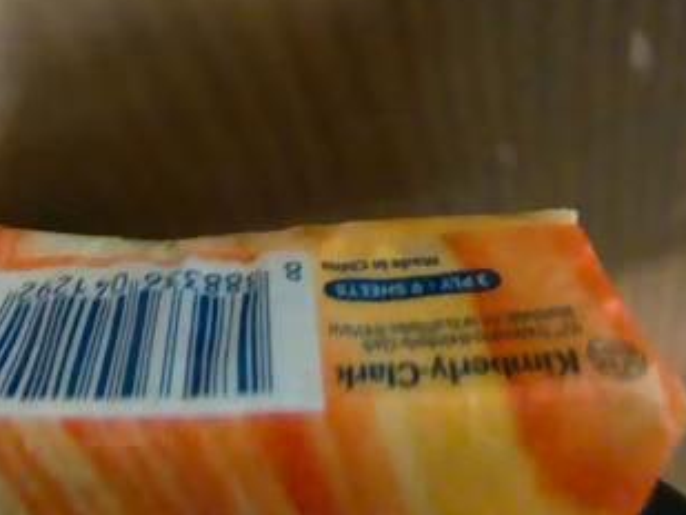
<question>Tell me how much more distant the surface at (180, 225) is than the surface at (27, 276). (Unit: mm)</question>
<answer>25 millimetres</answer>
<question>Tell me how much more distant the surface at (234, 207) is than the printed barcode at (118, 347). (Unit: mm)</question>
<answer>31 millimetres</answer>
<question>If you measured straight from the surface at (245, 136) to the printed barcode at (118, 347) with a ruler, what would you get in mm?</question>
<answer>32 millimetres</answer>
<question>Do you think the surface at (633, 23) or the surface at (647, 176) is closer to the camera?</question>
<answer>the surface at (633, 23)</answer>
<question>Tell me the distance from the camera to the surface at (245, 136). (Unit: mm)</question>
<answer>80 millimetres</answer>
